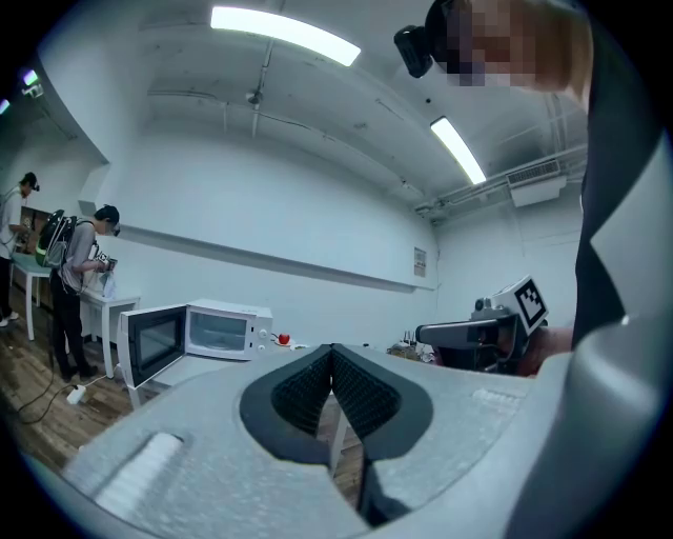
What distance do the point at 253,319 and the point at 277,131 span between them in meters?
2.370

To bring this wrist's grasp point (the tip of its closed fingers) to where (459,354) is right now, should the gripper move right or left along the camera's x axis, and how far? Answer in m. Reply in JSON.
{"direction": "right", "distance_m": 0.150}

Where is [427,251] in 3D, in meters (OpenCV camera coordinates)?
(1.959, -0.360, 3.079)

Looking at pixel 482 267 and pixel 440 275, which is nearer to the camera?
pixel 482 267

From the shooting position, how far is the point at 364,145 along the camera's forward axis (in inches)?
77.02

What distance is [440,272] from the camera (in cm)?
312.7

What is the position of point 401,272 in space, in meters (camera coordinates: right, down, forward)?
(1.148, 0.071, 2.633)

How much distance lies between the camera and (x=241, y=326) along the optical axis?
2.876 feet

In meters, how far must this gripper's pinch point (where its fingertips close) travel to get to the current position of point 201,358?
0.884

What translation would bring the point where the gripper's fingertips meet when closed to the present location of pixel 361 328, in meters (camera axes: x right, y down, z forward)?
(0.394, 0.882, 2.215)

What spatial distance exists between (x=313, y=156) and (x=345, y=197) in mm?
798

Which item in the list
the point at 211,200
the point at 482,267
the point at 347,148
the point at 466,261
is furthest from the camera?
the point at 466,261

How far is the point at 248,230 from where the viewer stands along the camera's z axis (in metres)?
1.624

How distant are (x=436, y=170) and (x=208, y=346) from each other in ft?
11.414

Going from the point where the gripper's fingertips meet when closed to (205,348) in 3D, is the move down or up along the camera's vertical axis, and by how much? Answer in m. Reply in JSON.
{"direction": "down", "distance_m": 0.340}

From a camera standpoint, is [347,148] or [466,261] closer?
[347,148]

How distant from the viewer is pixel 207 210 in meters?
1.427

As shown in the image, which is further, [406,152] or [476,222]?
[476,222]

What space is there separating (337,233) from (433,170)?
6.663 ft

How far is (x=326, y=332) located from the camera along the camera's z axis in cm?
207.3

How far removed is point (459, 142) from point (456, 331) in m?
2.157

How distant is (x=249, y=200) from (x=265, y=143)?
94.2cm

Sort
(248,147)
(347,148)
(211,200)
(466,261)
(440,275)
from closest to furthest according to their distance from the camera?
(211,200) → (248,147) → (347,148) → (466,261) → (440,275)

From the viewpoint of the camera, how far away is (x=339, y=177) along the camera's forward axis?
2.247m

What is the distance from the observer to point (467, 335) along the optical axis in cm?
14.7

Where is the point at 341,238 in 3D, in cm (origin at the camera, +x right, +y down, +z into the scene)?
(8.5, -40.6, 214.6)

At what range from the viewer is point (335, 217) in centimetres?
214.3
